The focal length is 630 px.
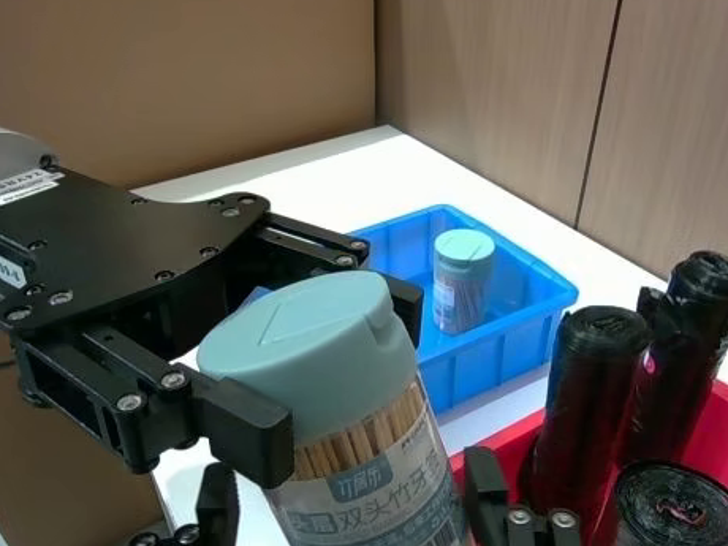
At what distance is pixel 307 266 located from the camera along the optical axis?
18.3cm

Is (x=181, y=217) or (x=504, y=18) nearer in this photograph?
(x=181, y=217)

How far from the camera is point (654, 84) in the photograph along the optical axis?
56.4 cm

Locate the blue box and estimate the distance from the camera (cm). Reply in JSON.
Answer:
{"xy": [513, 353], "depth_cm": 48.9}

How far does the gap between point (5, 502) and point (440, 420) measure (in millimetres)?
747

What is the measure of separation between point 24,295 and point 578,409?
26.2cm

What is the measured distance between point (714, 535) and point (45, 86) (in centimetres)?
73.7

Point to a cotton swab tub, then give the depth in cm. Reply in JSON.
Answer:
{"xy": [364, 455], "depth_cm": 13.6}

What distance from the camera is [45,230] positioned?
0.179 m

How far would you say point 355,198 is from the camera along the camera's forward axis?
768 mm

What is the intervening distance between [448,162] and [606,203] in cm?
24.8

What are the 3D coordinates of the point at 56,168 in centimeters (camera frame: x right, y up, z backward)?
(-11.1, 3.8, -22.0)

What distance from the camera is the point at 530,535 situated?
137mm

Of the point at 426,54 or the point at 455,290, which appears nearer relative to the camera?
the point at 455,290

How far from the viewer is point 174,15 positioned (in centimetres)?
73.0

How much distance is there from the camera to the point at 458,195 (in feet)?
2.514

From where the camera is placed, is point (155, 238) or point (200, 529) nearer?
point (200, 529)

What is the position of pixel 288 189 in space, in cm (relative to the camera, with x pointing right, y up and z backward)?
(-9.7, 10.7, -79.5)

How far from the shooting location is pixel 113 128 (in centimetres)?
75.2
